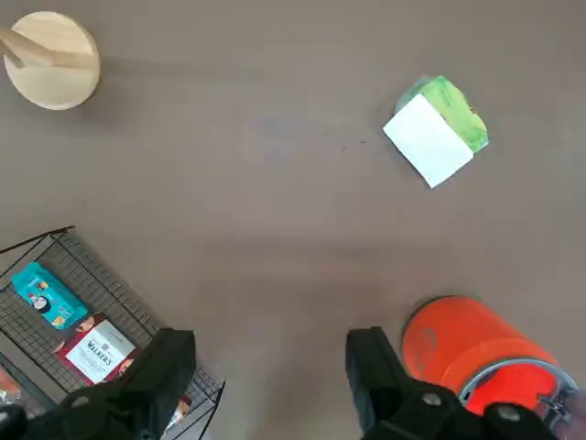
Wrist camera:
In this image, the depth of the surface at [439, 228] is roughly 61.9 centimetres.
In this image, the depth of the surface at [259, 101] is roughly 58.8 centimetres.
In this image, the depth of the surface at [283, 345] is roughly 65.0 centimetres.
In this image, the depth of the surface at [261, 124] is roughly 59.4 centimetres.
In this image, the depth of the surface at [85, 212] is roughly 61.5 centimetres.
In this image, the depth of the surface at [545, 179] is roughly 60.7 centimetres.
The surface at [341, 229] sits 61.9 centimetres from the camera.
